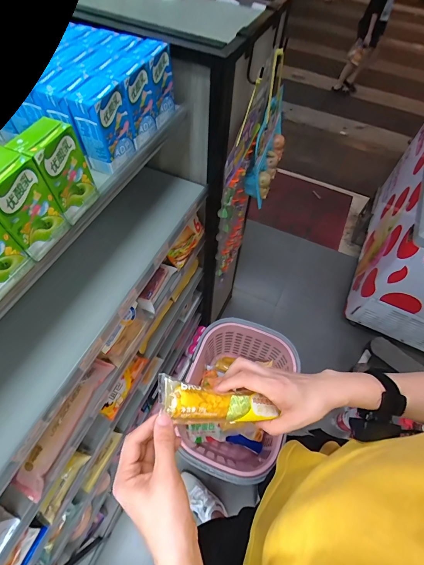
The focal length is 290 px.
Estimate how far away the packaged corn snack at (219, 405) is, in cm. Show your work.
Edge pixels: (158, 391), (278, 416)
True span ≈ 16.6 cm
Apparent span = √((278 − 158)² + (416 − 391)²) = 123 px
Distance = focal length × true span ÷ apparent span = 290 × 16.6 ÷ 123 = 39.1 cm
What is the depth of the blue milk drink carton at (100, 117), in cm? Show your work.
Edge pixels: (88, 80), (121, 165)
True span ≈ 12.9 cm
Apparent span = √((121 − 88)² + (165 − 80)²) = 91 px
Distance = focal length × true span ÷ apparent span = 290 × 12.9 ÷ 91 = 41.1 cm
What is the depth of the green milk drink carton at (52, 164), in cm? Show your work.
Edge pixels: (30, 125), (94, 201)
True span ≈ 12.4 cm
Apparent span = √((94 − 30)² + (201 − 125)²) = 99 px
Distance = focal length × true span ÷ apparent span = 290 × 12.4 ÷ 99 = 36.3 cm
